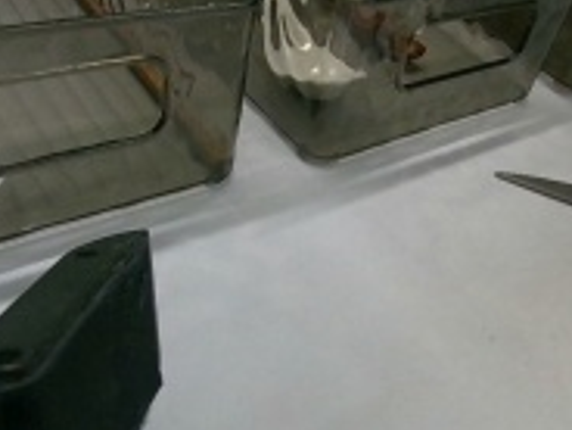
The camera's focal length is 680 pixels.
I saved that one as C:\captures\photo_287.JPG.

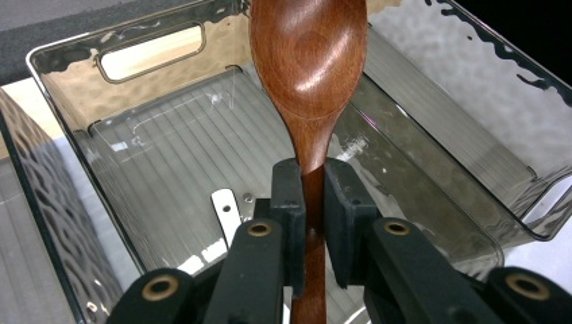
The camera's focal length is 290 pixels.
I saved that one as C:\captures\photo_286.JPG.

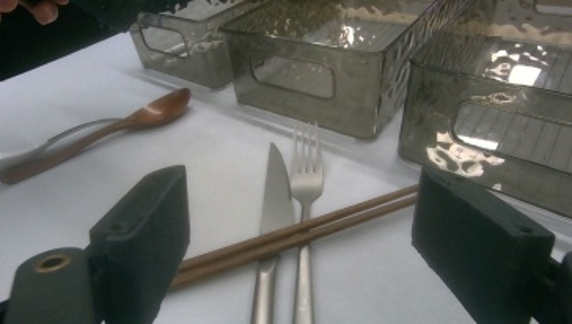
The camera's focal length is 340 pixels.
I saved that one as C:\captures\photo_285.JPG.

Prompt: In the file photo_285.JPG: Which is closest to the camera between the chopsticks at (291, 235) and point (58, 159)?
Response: the chopsticks at (291, 235)

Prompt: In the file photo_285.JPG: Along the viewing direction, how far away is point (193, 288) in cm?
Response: 19.5 centimeters

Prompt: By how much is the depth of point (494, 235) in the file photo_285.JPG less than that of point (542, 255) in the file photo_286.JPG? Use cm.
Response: 17.5 centimeters

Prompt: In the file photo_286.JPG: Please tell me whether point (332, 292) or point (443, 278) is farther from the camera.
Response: point (332, 292)

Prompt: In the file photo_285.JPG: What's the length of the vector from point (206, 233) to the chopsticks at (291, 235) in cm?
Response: 6.0 centimeters

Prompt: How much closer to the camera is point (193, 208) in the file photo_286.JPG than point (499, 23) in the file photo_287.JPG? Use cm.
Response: 9.3 centimeters

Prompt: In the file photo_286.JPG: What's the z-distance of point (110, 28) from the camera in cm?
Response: 19.7 centimeters

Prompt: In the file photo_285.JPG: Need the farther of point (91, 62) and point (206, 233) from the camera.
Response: point (91, 62)

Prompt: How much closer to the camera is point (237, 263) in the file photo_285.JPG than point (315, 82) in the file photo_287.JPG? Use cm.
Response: 7.0 centimeters

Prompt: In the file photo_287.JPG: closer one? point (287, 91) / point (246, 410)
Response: point (246, 410)

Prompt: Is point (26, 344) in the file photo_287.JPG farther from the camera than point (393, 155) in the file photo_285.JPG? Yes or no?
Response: no

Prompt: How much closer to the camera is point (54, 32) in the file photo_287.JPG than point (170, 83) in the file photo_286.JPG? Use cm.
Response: 7.5 centimeters

